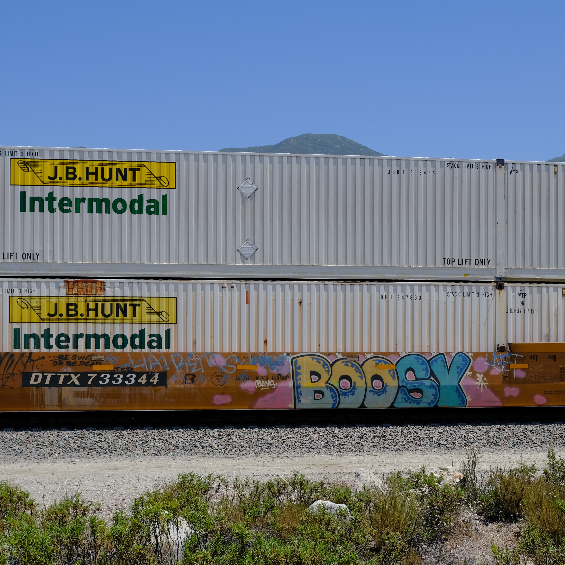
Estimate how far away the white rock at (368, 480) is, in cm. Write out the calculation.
Endpoints: (354, 485), (385, 485)
Physical size ≈ 39.4 cm
Apparent size = 385 − 354 = 31 px
Focal length ≈ 610 px
Distance from the camera = focal length × physical size / apparent size = 610 × 39.4 / 31 = 775.3 cm
